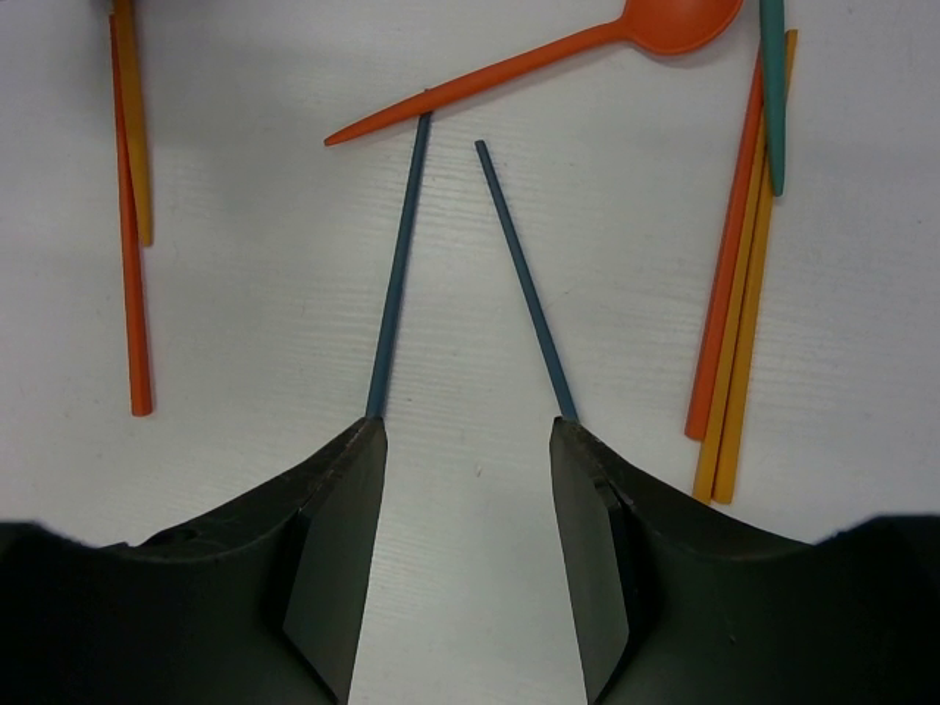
**How far ahead, along the approach direction, is the teal spoon at x=779, y=110 from the gripper fingers, in cm?**
13.0cm

**tool tip to the orange spoon at x=667, y=28, distance please
Give it in cm.**
17.9cm

**Given the gripper's current pointing direction, how far ahead of the fingertips is the orange stick at x=702, y=388, in cm?**
5.6cm

**Tell me which way, left or right, the TCP should go for the teal spoon at x=779, y=110.**
Right

